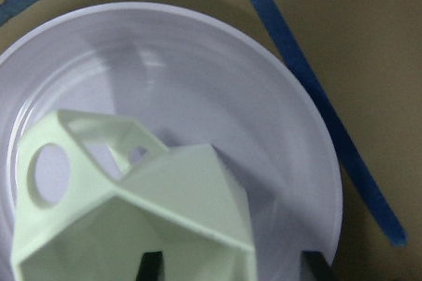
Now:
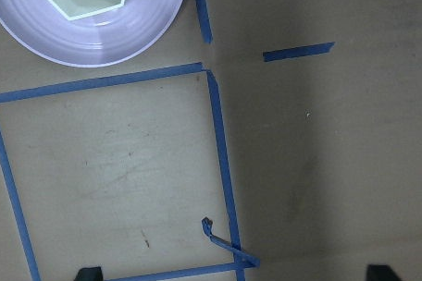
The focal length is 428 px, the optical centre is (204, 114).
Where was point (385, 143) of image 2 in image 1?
out of view
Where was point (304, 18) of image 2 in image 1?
out of view
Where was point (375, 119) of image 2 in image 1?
out of view
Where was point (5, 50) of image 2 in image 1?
out of view
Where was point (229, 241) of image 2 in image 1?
out of view
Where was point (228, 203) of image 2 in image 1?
out of view
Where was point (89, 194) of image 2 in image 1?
out of view
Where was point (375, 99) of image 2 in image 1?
out of view
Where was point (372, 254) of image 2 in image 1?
out of view
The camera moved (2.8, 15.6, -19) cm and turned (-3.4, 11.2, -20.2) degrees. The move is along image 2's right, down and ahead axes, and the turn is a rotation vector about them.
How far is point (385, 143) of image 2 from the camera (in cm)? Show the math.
In image 1: out of view, so can't triangulate
Depth by eye: about 46.9 cm
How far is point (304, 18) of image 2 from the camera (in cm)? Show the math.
In image 1: out of view, so can't triangulate
Depth by eye: about 43.6 cm
